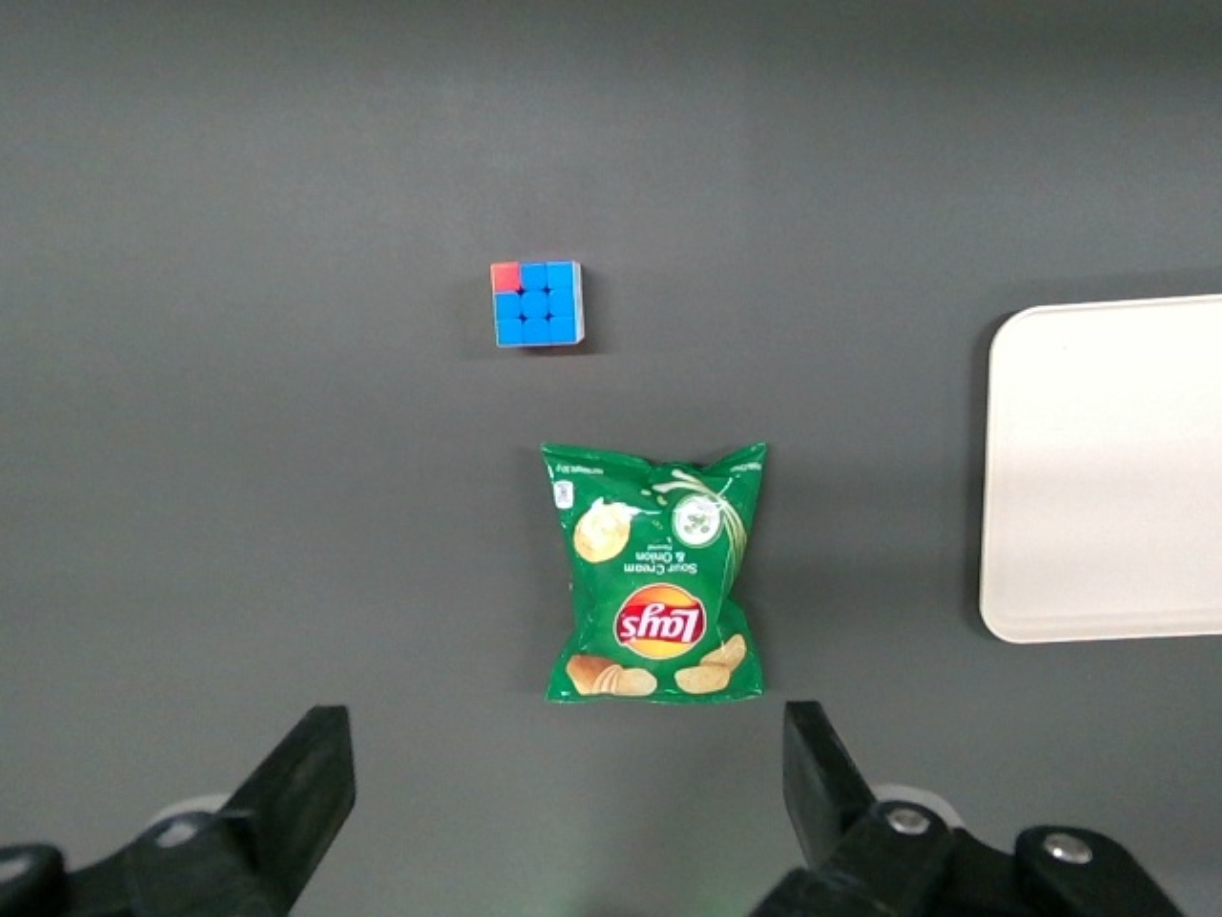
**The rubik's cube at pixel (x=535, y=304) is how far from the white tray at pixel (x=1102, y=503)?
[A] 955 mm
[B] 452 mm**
B

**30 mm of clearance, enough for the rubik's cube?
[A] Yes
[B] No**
B

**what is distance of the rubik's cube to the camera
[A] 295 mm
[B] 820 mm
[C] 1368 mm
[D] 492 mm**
D

